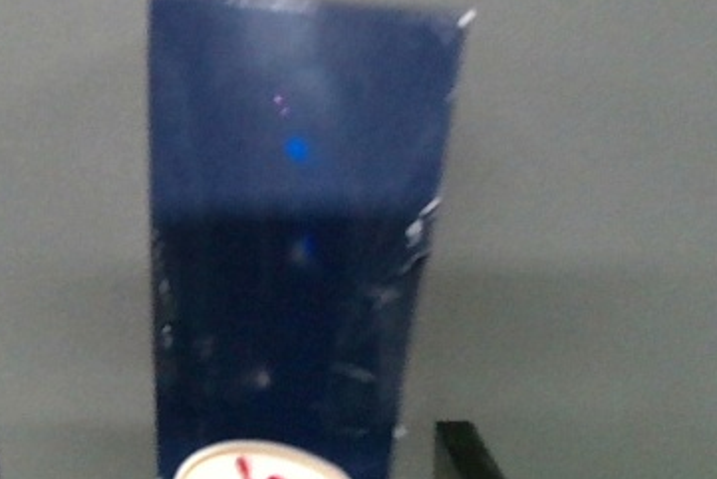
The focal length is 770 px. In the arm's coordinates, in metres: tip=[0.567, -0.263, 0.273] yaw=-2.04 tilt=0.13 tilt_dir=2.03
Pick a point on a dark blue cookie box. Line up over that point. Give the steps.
Dark blue cookie box: at (290, 231)
Spot straight below the gripper: (208, 426)
Gap right in the image ~ 0.018 m
Gap up in the image ~ 0.052 m
Image right, in the arm's axes = (cos(yaw), sin(yaw)) = (cos(-2.04), sin(-2.04)) = (-0.452, -0.892)
Image up, in the arm's axes = (-sin(yaw), cos(yaw)) = (0.892, -0.452)
Move = gap right * image right + gap up * image up = 0.018 * (-0.452, -0.892) + 0.052 * (0.892, -0.452) = (0.038, -0.040) m
Target = tip + move = (0.567, -0.263) + (0.038, -0.040) = (0.605, -0.303) m
Distance to move = sqrt(0.038**2 + (-0.040)**2) = 0.055 m
Already lined up (within 0.02 m)? 0.055 >= 0.02, so no
